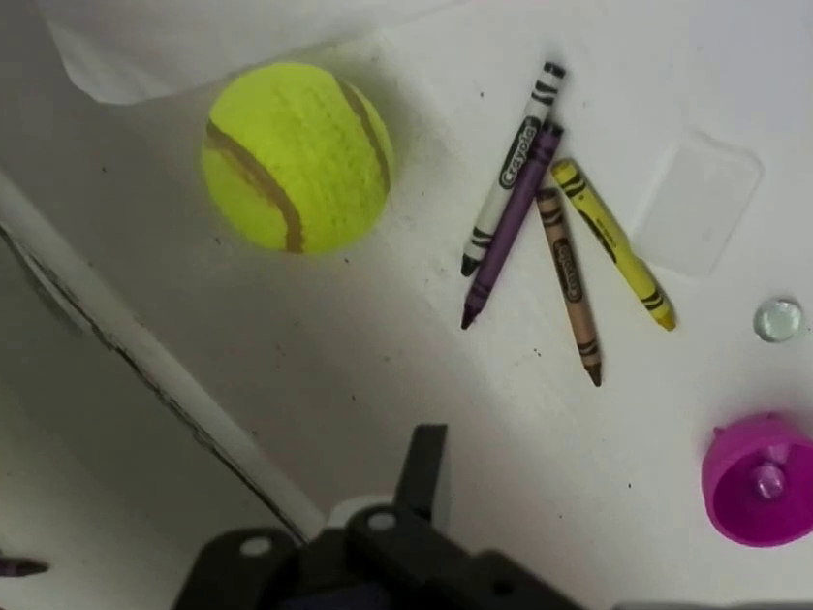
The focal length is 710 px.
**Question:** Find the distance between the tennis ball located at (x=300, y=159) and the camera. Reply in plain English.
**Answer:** Seen from the camera, the tennis ball located at (x=300, y=159) lies at a depth of 21.3 centimetres.

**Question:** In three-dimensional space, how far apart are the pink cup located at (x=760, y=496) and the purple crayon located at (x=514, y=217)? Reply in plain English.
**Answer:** Measured in 3D, the distance from the pink cup located at (x=760, y=496) to the purple crayon located at (x=514, y=217) is 16.7 centimetres.

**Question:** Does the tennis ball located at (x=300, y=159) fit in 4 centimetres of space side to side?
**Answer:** No

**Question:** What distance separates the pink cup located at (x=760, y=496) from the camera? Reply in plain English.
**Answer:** The estimated depth of the pink cup located at (x=760, y=496) from the camera is 32.0 centimetres.

